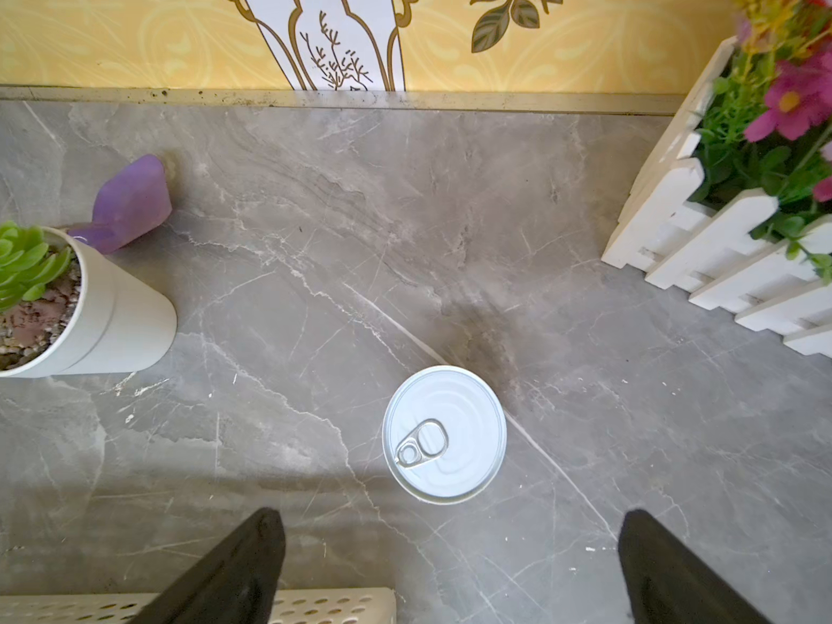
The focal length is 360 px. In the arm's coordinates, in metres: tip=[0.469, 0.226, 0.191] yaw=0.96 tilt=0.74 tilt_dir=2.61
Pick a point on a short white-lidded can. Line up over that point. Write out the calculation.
Short white-lidded can: at (442, 437)
Spot straight below the gripper: (461, 475)
Gap right in the image ≈ -0.011 m
Gap up in the image ≈ 0.021 m
Image right, in the arm's axes = (cos(yaw), sin(yaw)) = (cos(0.96), sin(0.96)) = (0.574, 0.819)
Image up, in the arm's axes = (-sin(yaw), cos(yaw)) = (-0.819, 0.574)
Move = gap right × image right + gap up × image up = -0.011 × (0.574, 0.819) + 0.021 × (-0.819, 0.574) = (-0.024, 0.003) m
Target = tip + move = (0.469, 0.226) + (-0.024, 0.003) = (0.445, 0.229) m
Length of the move = √((-0.024)² + 0.003²) = 0.024 m
Lined up before the move (within 0.02 m)? 0.024 ≥ 0.02, so no
